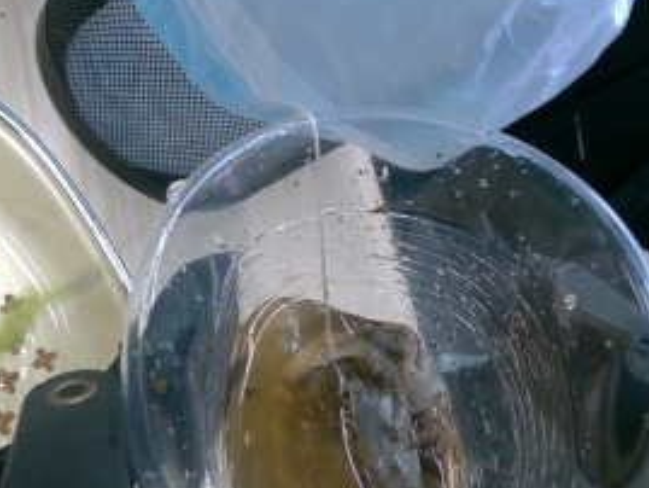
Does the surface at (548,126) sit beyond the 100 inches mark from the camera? no
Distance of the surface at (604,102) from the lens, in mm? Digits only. 1547
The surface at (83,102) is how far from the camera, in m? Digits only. 0.310
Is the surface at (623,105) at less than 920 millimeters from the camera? no
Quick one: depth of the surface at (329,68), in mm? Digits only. 210
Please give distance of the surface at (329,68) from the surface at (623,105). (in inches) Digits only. 66.8
